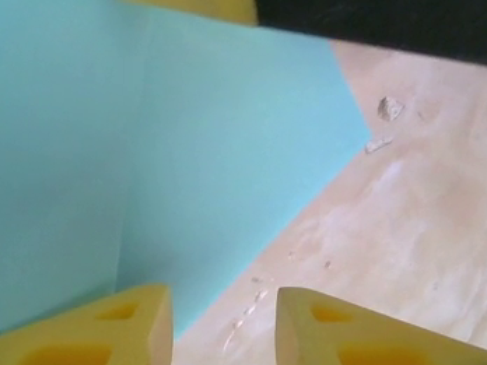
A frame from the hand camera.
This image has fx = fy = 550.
Input: what in-plane offset gets the end effector aligned with the paper at [41, 141] in the wrist cam view
A: 32 millimeters right; 25 millimeters down
B: 32 millimeters left; 25 millimeters down
C: 32 millimeters left; 25 millimeters up
D: 32 millimeters right; 25 millimeters up
Output: C
Input: Give the along-axis distance from the fingertip plane to the paper at [41, 141]. Measure in millimeters.
Output: 14 millimeters
